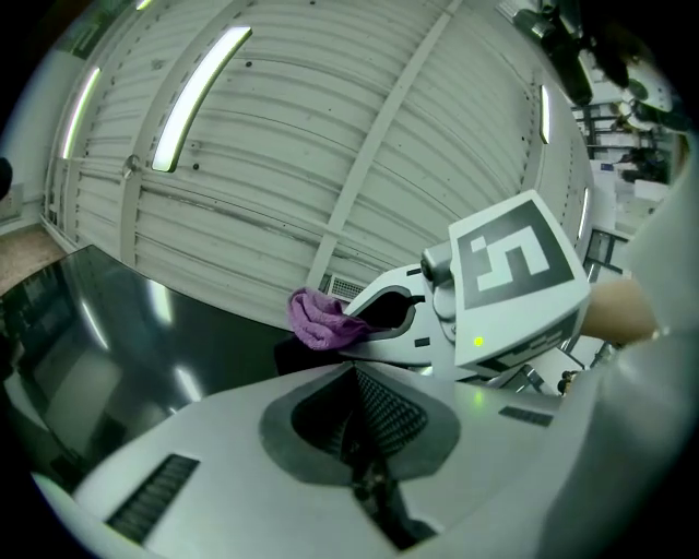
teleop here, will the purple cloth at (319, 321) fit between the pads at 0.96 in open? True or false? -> false
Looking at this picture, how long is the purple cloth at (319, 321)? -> approx. 6.9 cm
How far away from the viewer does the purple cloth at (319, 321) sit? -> approx. 12.9 cm
